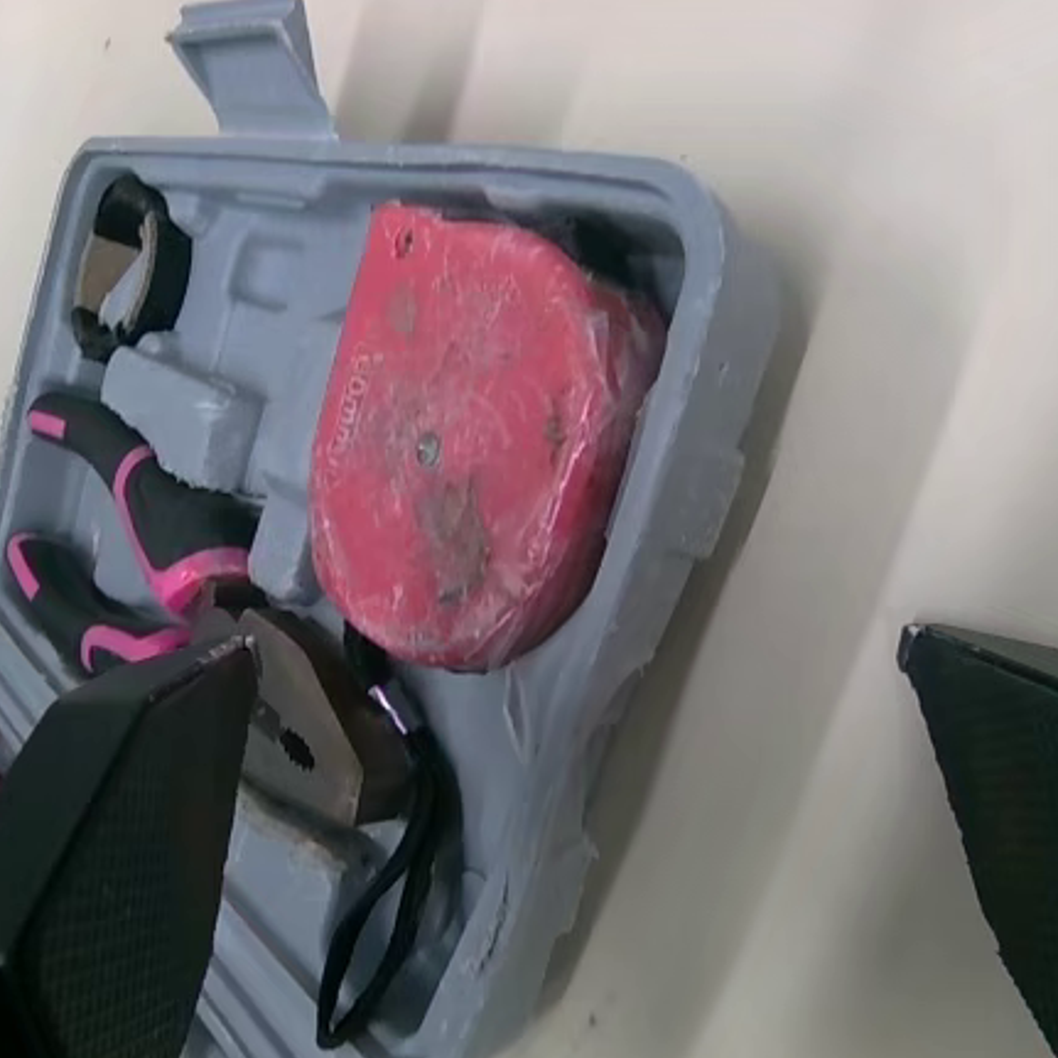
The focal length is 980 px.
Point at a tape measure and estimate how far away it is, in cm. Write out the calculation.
Pixel: (462, 433)
Endpoints: (411, 660), (532, 233)
Size in the image = sqrt((532 - 411)**2 + (660 - 233)**2) = 444 px
Real size ~ 5.5 cm
Distance = focal length * real size / size in the image = 980 * 5.5 / 444 = 12.1 cm
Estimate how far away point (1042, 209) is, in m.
0.092
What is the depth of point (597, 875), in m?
0.122
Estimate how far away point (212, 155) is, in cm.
18.2
